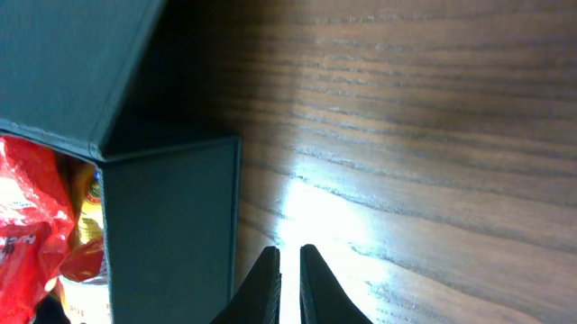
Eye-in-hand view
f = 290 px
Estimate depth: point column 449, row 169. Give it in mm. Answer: 121 millimetres
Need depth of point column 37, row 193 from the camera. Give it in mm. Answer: 170 millimetres
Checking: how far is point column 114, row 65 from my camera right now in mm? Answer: 101 millimetres
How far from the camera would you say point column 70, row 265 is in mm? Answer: 155 millimetres
